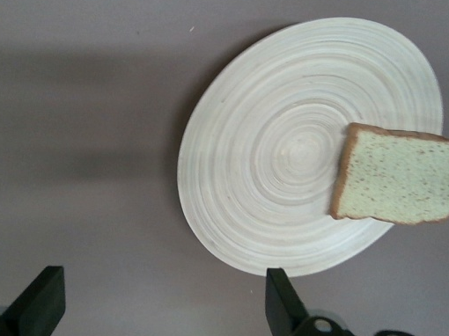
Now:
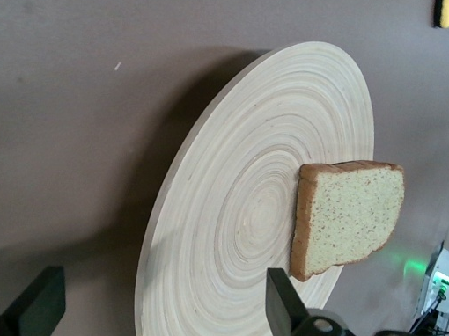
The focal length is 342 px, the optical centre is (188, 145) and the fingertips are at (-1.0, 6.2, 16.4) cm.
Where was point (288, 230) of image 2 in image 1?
[331, 176]
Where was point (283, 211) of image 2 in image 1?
[327, 157]
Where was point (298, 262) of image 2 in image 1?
[334, 203]
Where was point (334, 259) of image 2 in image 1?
[373, 211]
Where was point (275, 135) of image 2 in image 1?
[316, 90]
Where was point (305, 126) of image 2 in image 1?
[353, 89]
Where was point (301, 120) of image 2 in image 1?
[348, 82]
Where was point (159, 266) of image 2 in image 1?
[195, 162]
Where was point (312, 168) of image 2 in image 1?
[356, 126]
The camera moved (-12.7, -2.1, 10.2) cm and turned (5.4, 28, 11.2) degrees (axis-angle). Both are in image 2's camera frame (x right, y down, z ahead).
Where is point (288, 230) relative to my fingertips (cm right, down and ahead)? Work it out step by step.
In image 1: (331, 176)
Lens distortion: small
With the camera's turn undone = (331, 176) rotated by (-5.4, -28, -11.2) degrees = (164, 195)
Shift in x = 164 - 288 = -124 px
Pixels from centre = 164 - 188 = -24 px
Depth = (focal length * move right - pixels from centre * move ahead) / shift = (342 * (-12.7) - (-24) * 10.2) / (-124) = (-4343.4 - (-244.8)) / (-124) = -4098.6 / (-124) = 33.1 cm
Right of the camera = (x - centre x) * depth / focal length = (288 - 188) * 33.1 / 342 = 9.7 cm
Down from the camera = (y - centre y) * depth / focal length = (230 - 145) * 33.1 / 342 = 8.2 cm
Offset = (right, down, depth) - fingertips = (9.7, 8.2, 33.1) - (-1.0, 6.2, 16.4) = (10.7, 2.0, 16.7) cm
Between the fingers? no
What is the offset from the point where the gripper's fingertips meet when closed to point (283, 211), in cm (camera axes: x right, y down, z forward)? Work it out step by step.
In image 1: (327, 157)
Lens distortion: small
With the camera's turn undone = (327, 157) rotated by (-5.4, -28, -11.2) degrees = (157, 178)
Shift in x = 157 - 283 = -126 px
Pixels from centre = 157 - 188 = -31 px
Depth = (focal length * move right - pixels from centre * move ahead) / shift = (342 * (-12.7) - (-31) * 10.2) / (-126) = (-4343.4 - (-316.2)) / (-126) = -4027.2 / (-126) = 32.0 cm
Right of the camera = (x - centre x) * depth / focal length = (283 - 188) * 32.0 / 342 = 8.9 cm
Down from the camera = (y - centre y) * depth / focal length = (211 - 145) * 32.0 / 342 = 6.2 cm
Offset = (right, down, depth) - fingertips = (8.9, 6.2, 32.0) - (-1.0, 6.2, 16.4) = (9.9, 0.0, 15.6) cm
Between the fingers? no
